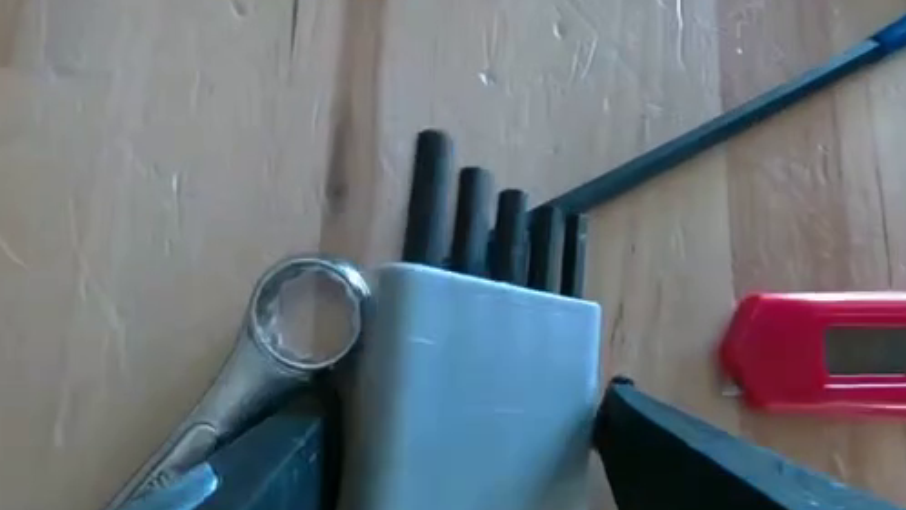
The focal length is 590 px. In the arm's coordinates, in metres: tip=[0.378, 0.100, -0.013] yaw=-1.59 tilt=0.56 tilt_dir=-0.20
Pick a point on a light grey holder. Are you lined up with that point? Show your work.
Light grey holder: pixel (472, 418)
Spot straight below the gripper: (475, 412)
Error right in the picture ≈ -0.005 m
Error up in the picture ≈ -0.001 m
Picture right, in the arm's axes = (cos(yaw), sin(yaw)) = (cos(-1.59), sin(-1.59)) = (-0.019, -1.000)
Picture up, in the arm's axes = (-sin(yaw), cos(yaw)) = (1.000, -0.019)
Move = error right × picture right + error up × picture up = -0.005 × (-0.019, -1.000) + (-0.001) × (1.000, -0.019) = (-0.001, 0.005) m
Target = tip + move = (0.378, 0.100) + (-0.001, 0.005) = (0.377, 0.105) m
Length of the move = √((-0.001)² + 0.005²) = 0.005 m
Lined up (within 0.02 m)? 0.005 < 0.02, so yes
